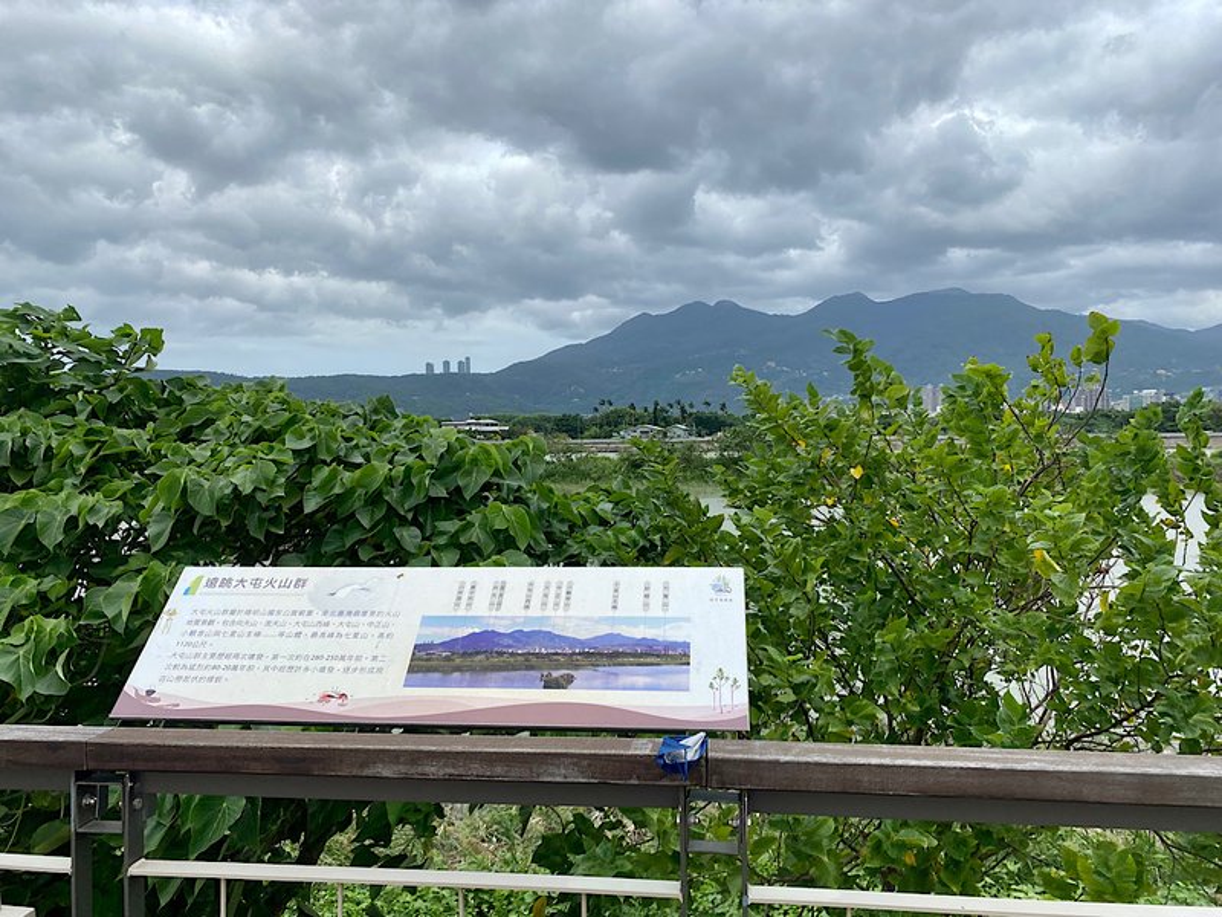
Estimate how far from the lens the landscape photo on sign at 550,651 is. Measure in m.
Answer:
Maybe 2.112 metres.
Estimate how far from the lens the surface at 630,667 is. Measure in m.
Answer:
Maybe 2.072 metres.
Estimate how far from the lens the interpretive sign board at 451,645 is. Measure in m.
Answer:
Maybe 2.147 metres.
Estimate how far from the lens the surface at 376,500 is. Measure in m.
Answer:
Maybe 2.867 metres.
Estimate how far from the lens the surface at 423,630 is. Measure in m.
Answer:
Maybe 2.179 metres.
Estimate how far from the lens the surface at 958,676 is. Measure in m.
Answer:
Maybe 2.866 metres.
